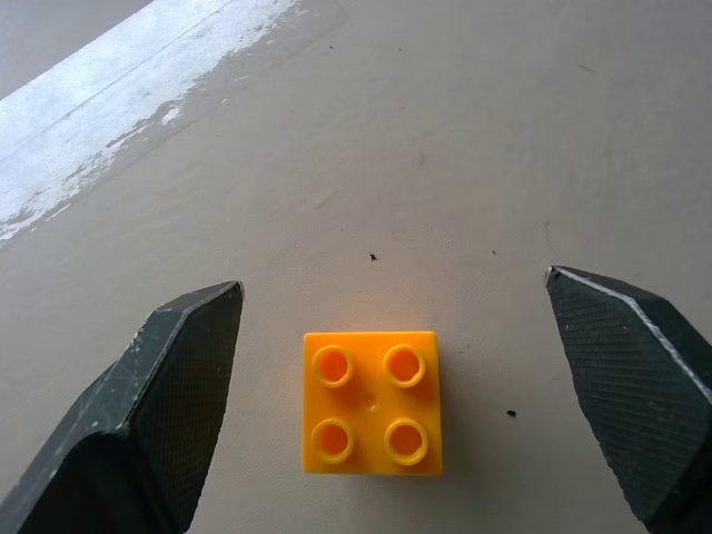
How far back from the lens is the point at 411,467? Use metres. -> 0.095 metres
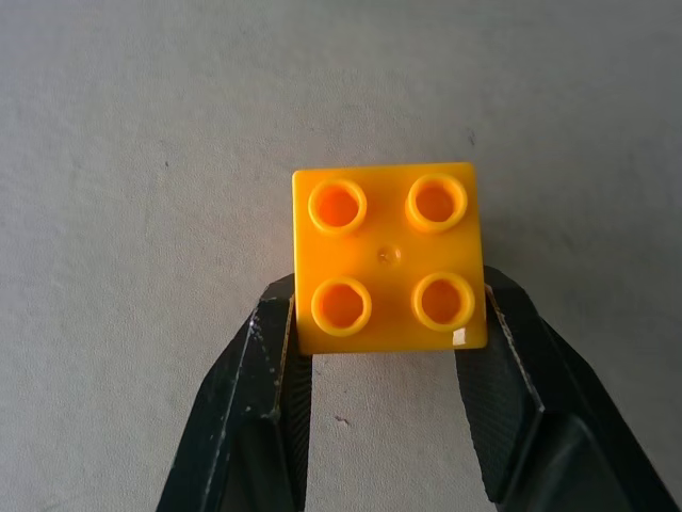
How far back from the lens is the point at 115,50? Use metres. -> 0.132 metres
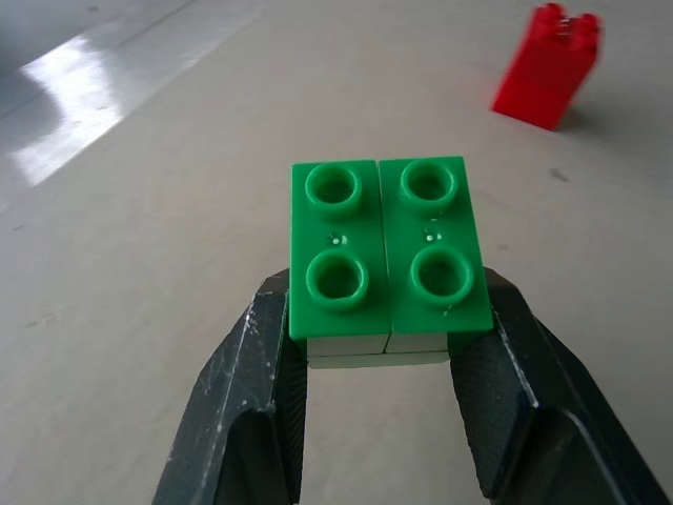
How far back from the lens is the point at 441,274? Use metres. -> 0.073 metres
